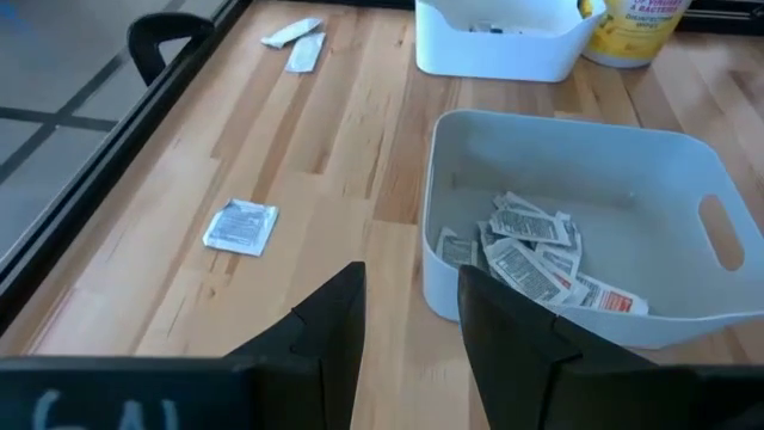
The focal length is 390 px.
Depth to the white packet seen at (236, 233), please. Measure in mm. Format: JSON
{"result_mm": 318}

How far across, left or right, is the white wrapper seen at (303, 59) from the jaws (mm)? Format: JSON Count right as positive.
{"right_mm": -111}

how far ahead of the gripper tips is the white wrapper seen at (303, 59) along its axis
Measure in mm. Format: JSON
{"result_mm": 415}

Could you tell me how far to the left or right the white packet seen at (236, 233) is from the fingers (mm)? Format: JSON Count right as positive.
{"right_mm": -132}

